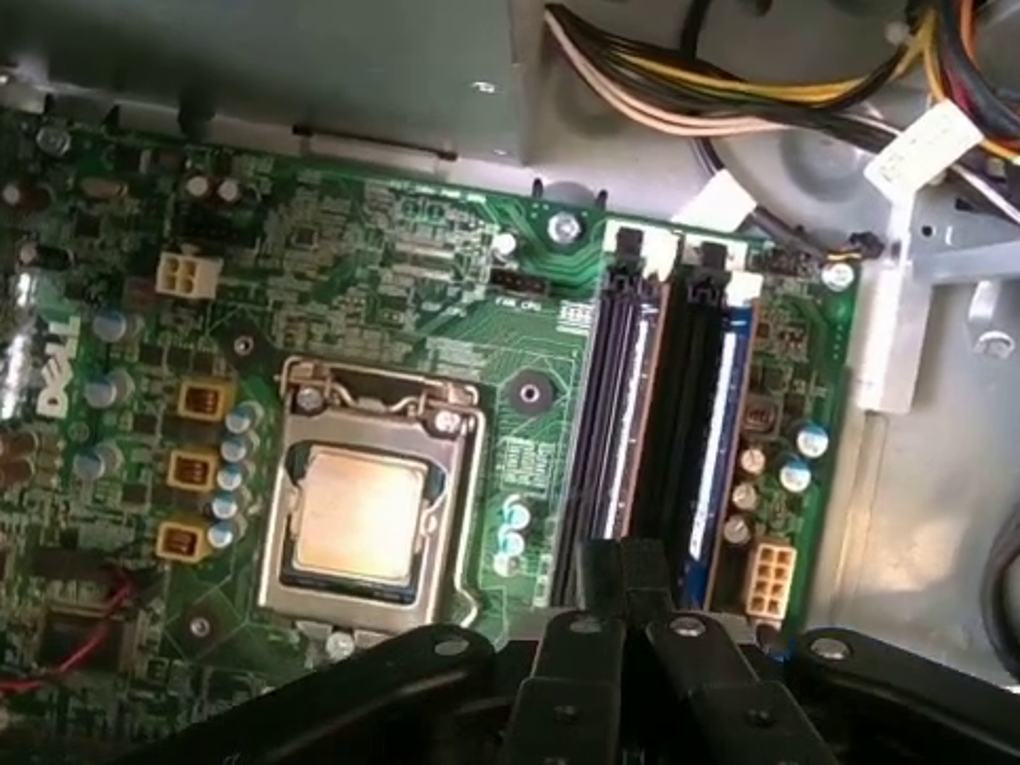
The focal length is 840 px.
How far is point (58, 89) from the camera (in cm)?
21.7
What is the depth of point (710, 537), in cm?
19.8
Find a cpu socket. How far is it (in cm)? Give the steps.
Pixel: (381, 449)
Edge pixels: (365, 629), (391, 372)
Size in pixels = √((391 − 365)² + (629 − 372)²) = 258 px
Real size ≈ 6.7 cm
Depth = focal length × real size ÷ size in pixels = 840 × 6.7 ÷ 258 = 21.8 cm
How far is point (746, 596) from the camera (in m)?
0.210
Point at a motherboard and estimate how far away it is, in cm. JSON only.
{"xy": [269, 413], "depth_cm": 21.4}
